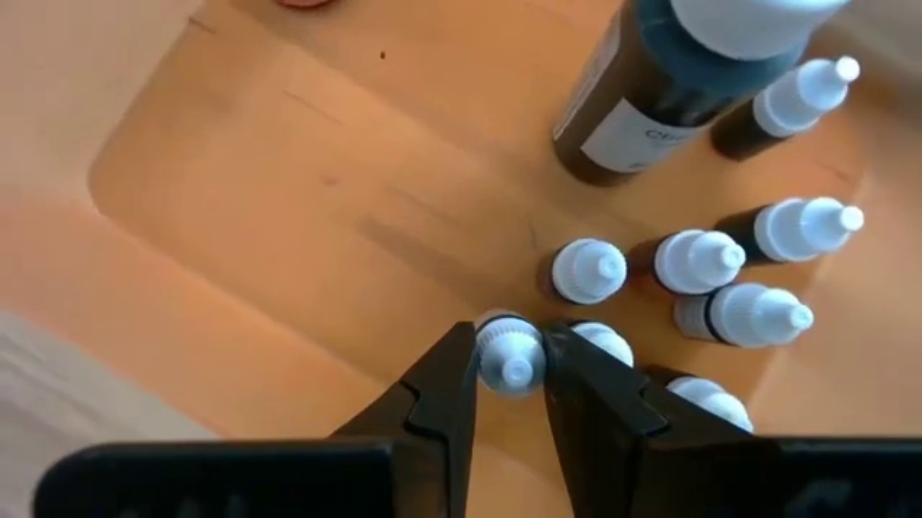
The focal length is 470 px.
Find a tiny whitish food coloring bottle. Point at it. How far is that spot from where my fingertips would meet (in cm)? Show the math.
Where the fingertips would meet: at (512, 338), depth ≈ 10.9 cm
Tiny whitish food coloring bottle: at (751, 315), depth ≈ 12.7 cm
Forward = object depth − fingertip depth = 12.7 − 10.9 = 1.8 cm
Right of the fingertips ≈ 6.7 cm
Down from the fingertips ≈ -0.3 cm
Distance = √(forward² + right² + down²) = √(1.8² + 6.7² + (-0.3)²) = 6.9 cm
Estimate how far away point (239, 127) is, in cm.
15.8
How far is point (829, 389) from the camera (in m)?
0.158
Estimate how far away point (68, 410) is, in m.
0.149
